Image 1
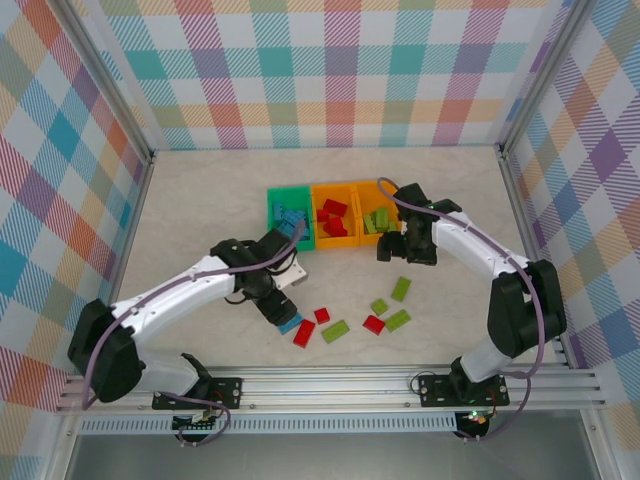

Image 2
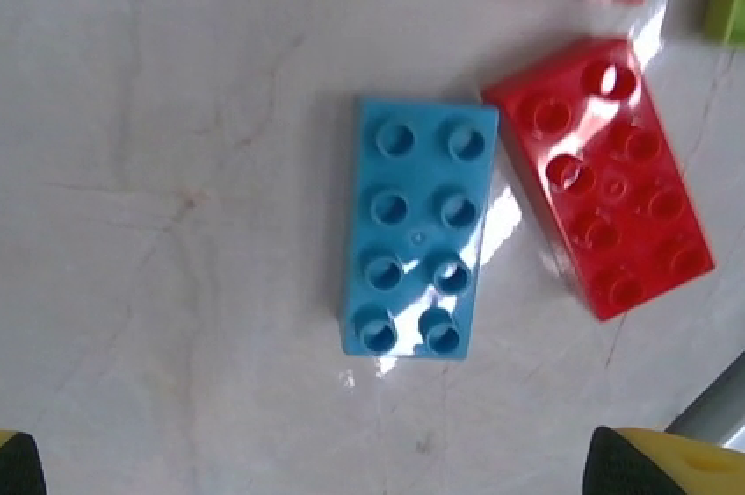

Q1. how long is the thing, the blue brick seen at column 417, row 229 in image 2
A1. approximately 63 millimeters

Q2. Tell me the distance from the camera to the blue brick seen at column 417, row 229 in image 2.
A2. approximately 165 millimeters

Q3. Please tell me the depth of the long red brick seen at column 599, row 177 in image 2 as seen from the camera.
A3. approximately 162 millimeters

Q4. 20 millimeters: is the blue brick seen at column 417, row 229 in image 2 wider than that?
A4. yep

